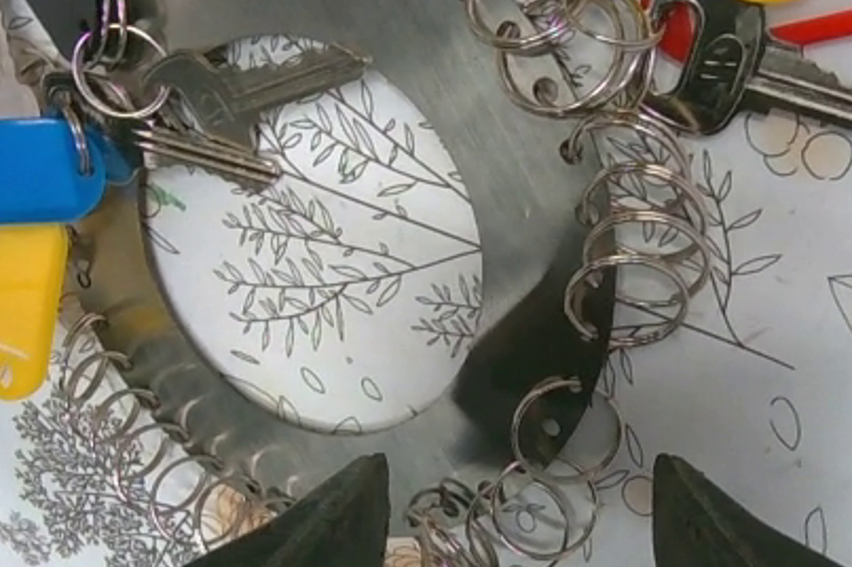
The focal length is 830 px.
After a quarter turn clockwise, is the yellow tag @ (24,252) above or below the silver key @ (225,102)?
Above
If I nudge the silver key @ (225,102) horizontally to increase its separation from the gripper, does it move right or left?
Left
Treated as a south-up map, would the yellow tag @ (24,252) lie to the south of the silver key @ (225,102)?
No
